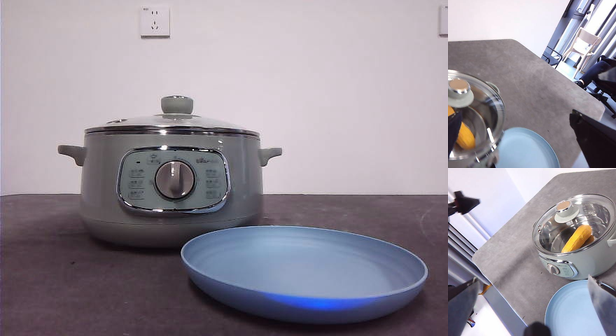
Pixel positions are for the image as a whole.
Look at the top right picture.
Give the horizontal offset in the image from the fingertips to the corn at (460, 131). 3.3 cm left
